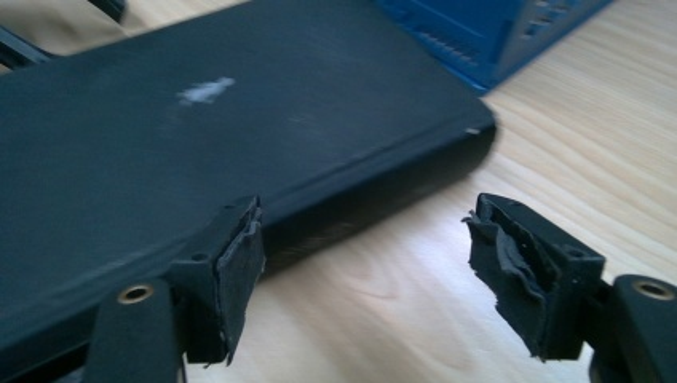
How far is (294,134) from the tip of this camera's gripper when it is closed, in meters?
0.050

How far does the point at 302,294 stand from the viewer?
0.145 m

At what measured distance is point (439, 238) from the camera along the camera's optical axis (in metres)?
0.157

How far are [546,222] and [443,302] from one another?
74 millimetres

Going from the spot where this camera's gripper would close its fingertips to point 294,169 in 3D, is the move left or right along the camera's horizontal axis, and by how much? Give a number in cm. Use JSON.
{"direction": "left", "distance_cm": 2.5}

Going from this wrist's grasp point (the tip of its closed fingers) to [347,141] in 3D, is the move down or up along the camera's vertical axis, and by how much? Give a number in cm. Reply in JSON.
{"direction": "up", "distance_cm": 2.7}

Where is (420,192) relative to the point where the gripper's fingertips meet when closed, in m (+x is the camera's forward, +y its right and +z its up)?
(0.041, 0.028, 0.006)

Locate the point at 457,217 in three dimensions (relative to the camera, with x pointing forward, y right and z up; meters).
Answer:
(0.163, 0.056, -0.013)

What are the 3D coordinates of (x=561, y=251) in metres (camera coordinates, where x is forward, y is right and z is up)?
(0.068, 0.044, -0.012)

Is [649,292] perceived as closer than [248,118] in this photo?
Yes

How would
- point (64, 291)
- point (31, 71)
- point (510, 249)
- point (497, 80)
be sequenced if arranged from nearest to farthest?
point (510, 249) → point (64, 291) → point (31, 71) → point (497, 80)

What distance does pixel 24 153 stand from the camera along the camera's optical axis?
139 mm

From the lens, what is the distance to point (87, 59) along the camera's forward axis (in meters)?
0.174

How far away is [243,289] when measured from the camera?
0.079 metres

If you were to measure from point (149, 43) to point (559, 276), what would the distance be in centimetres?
20.4

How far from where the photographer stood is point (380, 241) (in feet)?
0.516

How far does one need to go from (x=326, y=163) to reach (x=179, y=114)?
0.230 ft

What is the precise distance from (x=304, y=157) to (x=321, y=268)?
0.050 metres

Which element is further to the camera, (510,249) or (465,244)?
(465,244)

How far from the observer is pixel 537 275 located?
74 millimetres

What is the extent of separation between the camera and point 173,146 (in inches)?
5.54

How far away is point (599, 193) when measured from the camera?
0.168 meters

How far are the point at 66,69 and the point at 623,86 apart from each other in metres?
0.311

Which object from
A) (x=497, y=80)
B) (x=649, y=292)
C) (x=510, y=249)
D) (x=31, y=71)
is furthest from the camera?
(x=497, y=80)

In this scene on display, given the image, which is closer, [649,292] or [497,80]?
[649,292]

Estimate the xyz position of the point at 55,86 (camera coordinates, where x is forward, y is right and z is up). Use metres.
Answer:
(0.163, -0.134, 0.049)

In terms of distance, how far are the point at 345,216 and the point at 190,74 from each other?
0.336 feet
